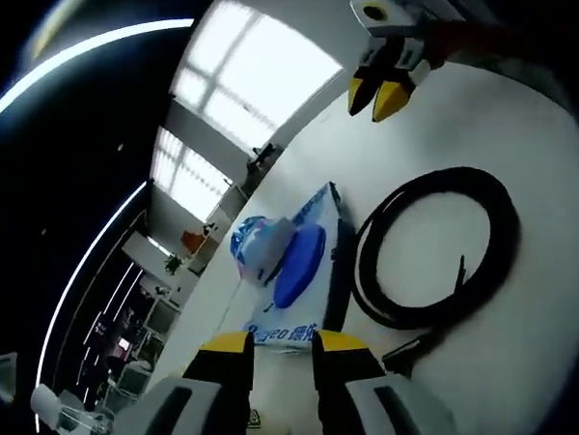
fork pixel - Can't see any fork.
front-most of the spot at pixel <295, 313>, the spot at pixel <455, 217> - The spot at pixel <455, 217>.
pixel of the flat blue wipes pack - <296, 272>
